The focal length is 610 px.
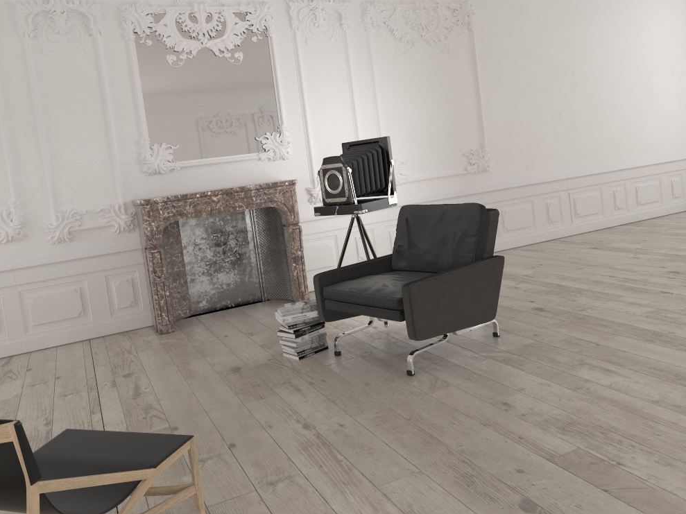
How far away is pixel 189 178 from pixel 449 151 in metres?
3.11

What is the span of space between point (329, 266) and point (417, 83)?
7.78 ft

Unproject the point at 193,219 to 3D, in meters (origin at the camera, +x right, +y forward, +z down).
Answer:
(-1.52, 6.23, -0.38)

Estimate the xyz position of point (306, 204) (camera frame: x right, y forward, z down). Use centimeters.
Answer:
(-39, 661, -56)

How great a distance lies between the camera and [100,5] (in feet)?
18.3

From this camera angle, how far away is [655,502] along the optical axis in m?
2.31

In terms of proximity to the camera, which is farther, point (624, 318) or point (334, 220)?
point (334, 220)

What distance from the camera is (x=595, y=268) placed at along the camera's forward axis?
20.1ft

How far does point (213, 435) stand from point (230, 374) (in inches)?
38.4

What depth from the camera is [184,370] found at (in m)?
4.53

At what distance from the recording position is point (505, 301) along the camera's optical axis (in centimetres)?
532

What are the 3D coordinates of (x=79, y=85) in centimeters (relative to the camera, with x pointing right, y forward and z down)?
(-244, 557, -159)

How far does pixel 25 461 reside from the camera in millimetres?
1737

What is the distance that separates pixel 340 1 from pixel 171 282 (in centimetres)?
349

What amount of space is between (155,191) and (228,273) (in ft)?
3.74

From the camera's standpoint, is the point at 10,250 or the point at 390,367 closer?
the point at 390,367

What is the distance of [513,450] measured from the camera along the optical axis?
280 centimetres

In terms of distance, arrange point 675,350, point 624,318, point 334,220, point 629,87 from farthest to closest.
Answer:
point 629,87, point 334,220, point 624,318, point 675,350

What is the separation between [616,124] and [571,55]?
1.21 m

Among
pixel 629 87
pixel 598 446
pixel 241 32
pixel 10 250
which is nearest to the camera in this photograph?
pixel 598 446

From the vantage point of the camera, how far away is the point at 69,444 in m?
2.47

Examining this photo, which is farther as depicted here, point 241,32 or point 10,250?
point 241,32

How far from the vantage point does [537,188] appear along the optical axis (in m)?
7.86
